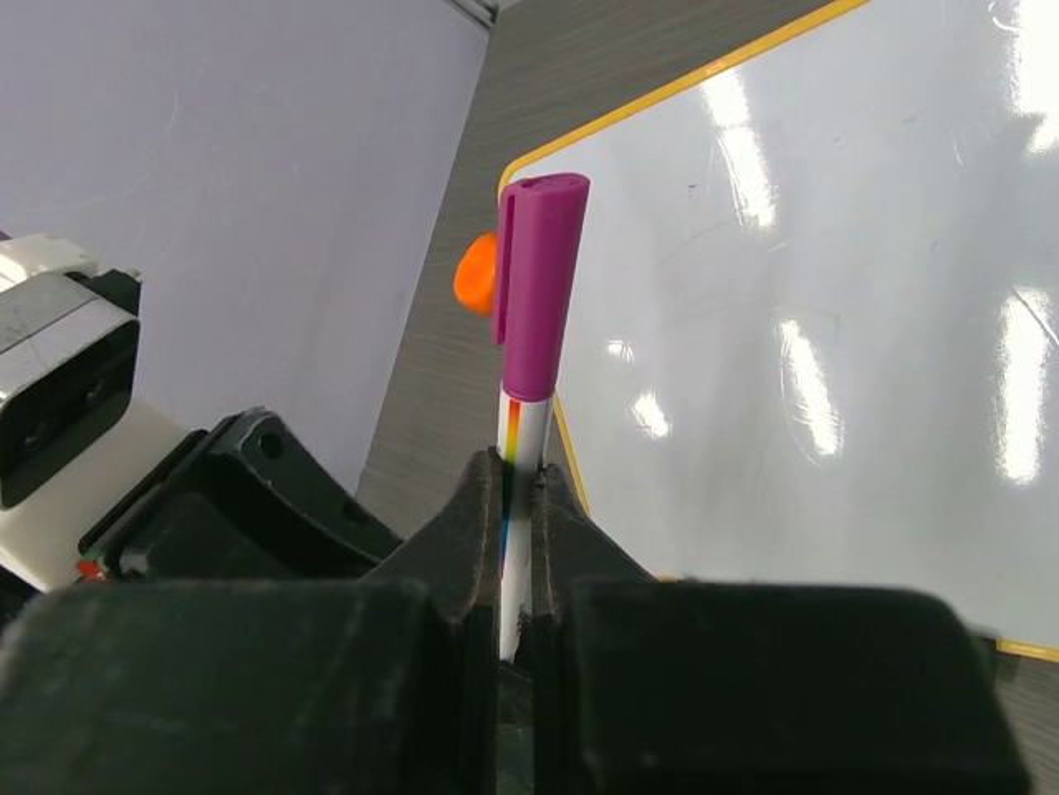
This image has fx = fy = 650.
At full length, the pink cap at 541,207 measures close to 4 cm.
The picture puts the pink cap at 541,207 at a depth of 10 cm.
